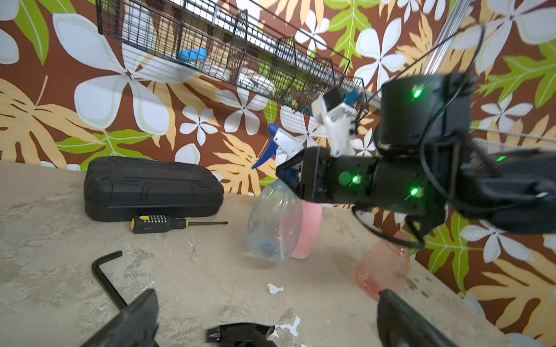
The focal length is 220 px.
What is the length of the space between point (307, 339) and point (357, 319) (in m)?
0.124

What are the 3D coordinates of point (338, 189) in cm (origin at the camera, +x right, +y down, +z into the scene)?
(7.1, 1.8, 26.6)

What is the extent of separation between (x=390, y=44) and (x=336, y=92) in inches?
22.66

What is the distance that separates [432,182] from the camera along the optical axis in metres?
0.205

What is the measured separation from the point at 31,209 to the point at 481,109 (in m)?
1.074

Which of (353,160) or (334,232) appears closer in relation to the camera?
(353,160)

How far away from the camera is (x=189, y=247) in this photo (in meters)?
0.390

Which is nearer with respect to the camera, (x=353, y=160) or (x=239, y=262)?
(x=353, y=160)

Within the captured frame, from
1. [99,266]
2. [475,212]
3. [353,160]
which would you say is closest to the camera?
[475,212]

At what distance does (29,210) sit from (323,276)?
0.523m

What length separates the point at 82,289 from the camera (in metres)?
0.258

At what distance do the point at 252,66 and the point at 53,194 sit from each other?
0.488 meters

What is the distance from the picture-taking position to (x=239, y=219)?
532mm

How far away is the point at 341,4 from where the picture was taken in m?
0.605

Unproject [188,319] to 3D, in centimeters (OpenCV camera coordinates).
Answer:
(-11.6, 17.7, 27.7)

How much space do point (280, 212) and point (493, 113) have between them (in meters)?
0.718

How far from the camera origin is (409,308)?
3.01 inches

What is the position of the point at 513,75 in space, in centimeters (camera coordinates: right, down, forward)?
(63.8, -24.9, 63.3)

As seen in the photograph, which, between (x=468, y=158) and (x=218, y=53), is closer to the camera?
(x=468, y=158)

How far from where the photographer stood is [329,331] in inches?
13.58

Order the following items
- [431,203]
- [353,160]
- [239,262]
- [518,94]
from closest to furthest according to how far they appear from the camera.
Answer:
1. [431,203]
2. [353,160]
3. [239,262]
4. [518,94]

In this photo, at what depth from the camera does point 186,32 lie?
1.565 ft

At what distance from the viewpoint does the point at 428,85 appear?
0.641 ft
